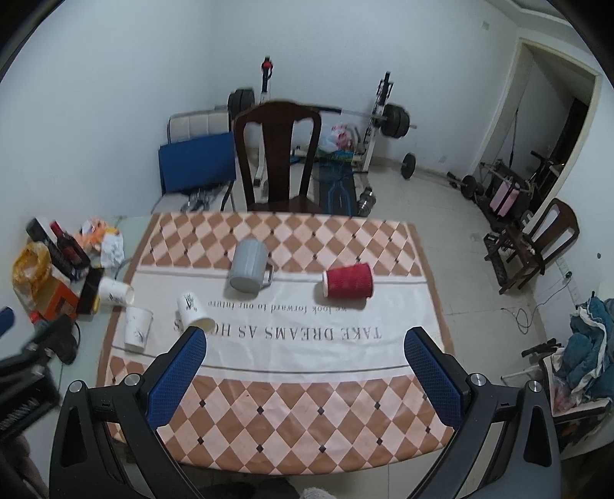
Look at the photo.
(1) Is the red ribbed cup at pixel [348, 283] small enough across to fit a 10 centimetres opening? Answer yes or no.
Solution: Yes
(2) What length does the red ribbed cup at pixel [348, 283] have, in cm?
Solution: 12.0 centimetres
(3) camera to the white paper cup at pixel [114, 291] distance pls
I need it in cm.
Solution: 46.1 centimetres
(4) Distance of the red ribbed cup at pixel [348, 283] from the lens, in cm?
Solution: 54.7 centimetres
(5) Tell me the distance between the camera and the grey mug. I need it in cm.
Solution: 54.6 centimetres
